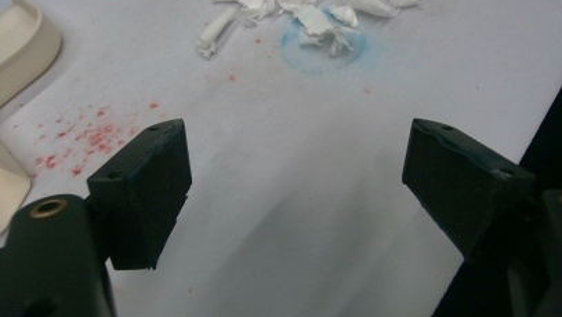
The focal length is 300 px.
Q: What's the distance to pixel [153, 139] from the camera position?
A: 3.5 inches
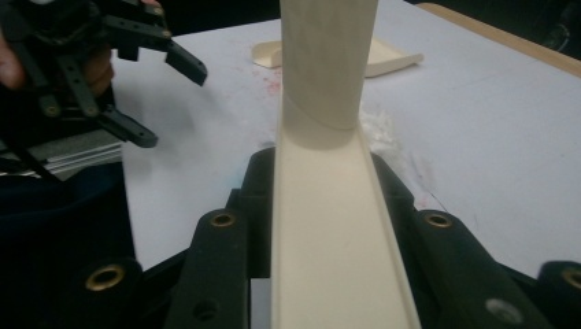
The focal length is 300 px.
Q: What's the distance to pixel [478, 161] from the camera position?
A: 9.9 inches
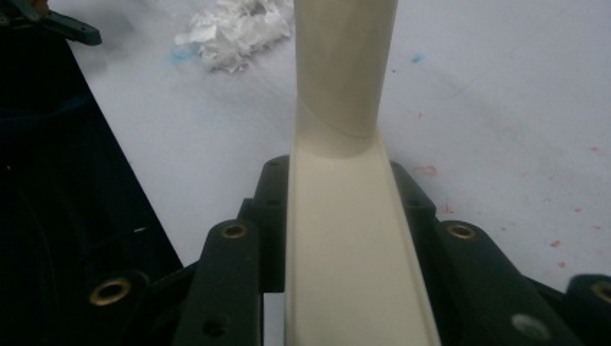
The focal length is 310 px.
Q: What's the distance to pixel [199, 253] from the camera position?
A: 7.5 inches
